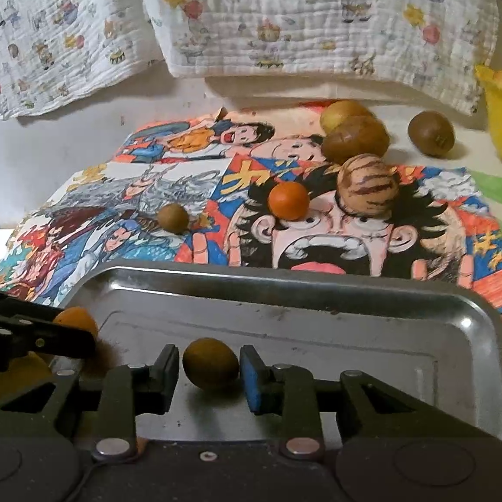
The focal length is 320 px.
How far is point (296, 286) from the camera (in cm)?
19.3
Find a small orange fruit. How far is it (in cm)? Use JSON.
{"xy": [288, 201], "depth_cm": 24.9}
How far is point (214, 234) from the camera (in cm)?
27.5
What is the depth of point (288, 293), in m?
0.20
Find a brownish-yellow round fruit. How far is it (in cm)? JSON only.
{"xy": [210, 363], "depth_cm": 14.5}
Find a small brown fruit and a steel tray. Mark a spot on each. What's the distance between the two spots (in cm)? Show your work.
Small brown fruit: at (173, 217), depth ≈ 27.5 cm
Steel tray: at (486, 323), depth ≈ 12.7 cm
Difference in the image plane ≈ 19.8 cm
Depth difference = 27.5 - 12.7 = 14.8 cm
Straight-line distance = sqrt(difference in the image plane^2 + depth difference^2) = sqrt(19.8^2 + 14.8^2) = 24.7 cm
